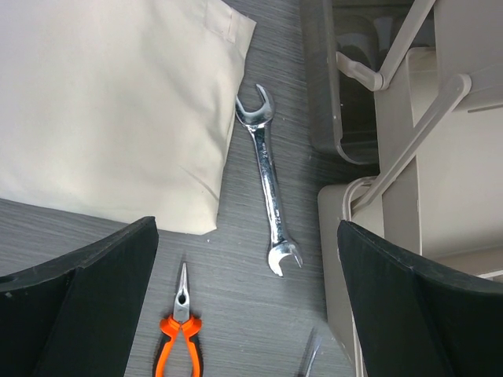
How far sideways must you move the gripper to be aligned with the pliers located at x=182, y=320 (cm)?
left by 7.5
How far sideways must you move the gripper to be aligned with the silver wrench located at x=257, y=122 (cm)?
right by 0.8
Is the pliers located at x=182, y=320 still farther away than 1.2 cm along the line the tool tip is pointing?
Yes
